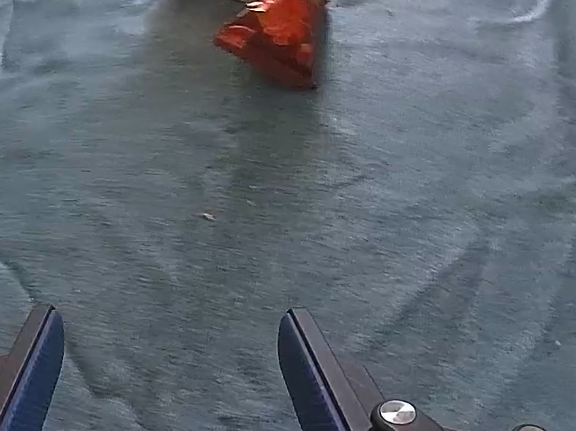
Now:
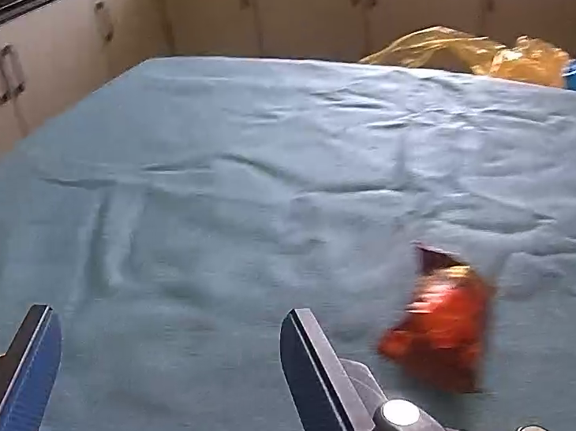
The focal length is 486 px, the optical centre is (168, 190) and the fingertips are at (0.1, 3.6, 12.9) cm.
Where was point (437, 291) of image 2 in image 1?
out of view
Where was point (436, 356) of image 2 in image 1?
[273, 52]
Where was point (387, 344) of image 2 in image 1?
[225, 37]
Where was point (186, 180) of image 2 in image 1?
out of view
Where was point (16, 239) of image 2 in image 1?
out of view
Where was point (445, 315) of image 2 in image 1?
[280, 15]
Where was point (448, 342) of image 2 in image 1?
[283, 39]
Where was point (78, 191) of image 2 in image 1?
out of view
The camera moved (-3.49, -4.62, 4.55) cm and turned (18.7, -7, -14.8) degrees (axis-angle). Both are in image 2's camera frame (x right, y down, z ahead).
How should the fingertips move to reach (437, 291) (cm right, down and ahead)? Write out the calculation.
Same point in image 1: out of view, so can't triangulate
Depth by eye: about 17.4 cm
Right of the camera: about 11.0 cm
Down from the camera: about 4.2 cm
From the fingertips = (right, down, depth) - fingertips = (11.0, 4.2, 17.4) - (0.1, 3.6, 12.9) = (10.9, 0.6, 4.5) cm
If I closed now, would that point be between the fingertips? no
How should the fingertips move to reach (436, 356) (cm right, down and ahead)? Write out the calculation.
Same point in image 1: (273, 52)
Lens distortion: too large to triangulate
Depth by eye: about 16.0 cm
Right of the camera: about 10.4 cm
Down from the camera: about 6.5 cm
From the fingertips = (right, down, depth) - fingertips = (10.4, 6.5, 16.0) - (0.1, 3.6, 12.9) = (10.3, 2.9, 3.1) cm
If I closed now, would that point be between the fingertips? no
